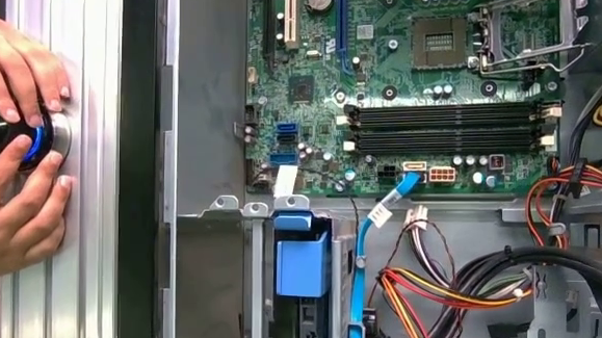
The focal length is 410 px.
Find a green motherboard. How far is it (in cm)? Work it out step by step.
Position in the image: (390, 101)
Edges: (247, 79), (559, 79)
Apparent span = 559 - 247 = 312 px
Real span ≈ 24.5 cm
Distance = focal length · real span / apparent span = 410 · 24.5 / 312 = 32.2 cm
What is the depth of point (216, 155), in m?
0.30
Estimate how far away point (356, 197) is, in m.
0.34
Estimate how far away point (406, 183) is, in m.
0.28
